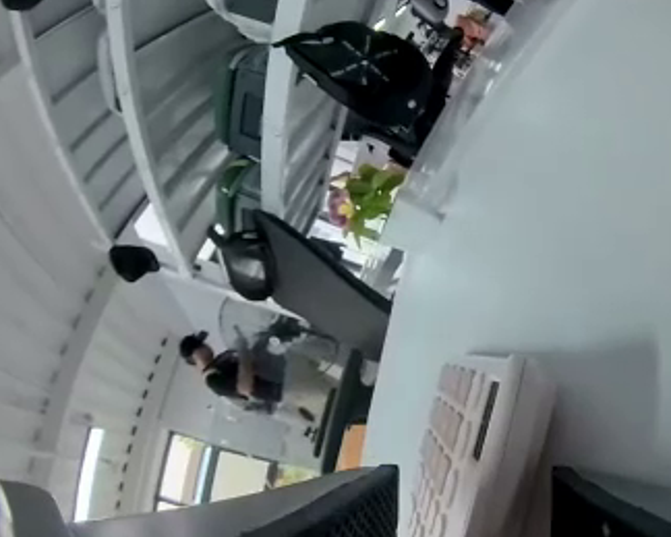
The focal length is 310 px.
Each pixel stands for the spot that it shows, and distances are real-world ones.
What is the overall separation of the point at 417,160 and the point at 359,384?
96.0cm

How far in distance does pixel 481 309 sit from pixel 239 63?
861 mm

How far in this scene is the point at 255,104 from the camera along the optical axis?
32.61 inches

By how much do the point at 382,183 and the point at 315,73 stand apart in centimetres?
27.7

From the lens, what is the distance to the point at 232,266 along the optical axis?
1.020 meters

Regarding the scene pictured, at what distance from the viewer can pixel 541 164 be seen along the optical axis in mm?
179

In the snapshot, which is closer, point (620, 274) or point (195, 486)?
point (620, 274)

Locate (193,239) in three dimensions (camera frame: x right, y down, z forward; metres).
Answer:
(-0.601, -0.128, 1.409)

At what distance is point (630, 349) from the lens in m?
0.066

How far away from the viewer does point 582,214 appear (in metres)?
0.117

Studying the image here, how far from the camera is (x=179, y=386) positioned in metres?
4.279

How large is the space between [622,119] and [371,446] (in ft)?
1.422

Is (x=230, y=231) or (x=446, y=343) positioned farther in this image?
(x=230, y=231)

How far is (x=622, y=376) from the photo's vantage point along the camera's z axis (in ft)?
0.215

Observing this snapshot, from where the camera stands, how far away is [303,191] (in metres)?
1.280

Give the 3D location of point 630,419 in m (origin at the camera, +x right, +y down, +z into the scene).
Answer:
(0.082, 0.043, 0.056)
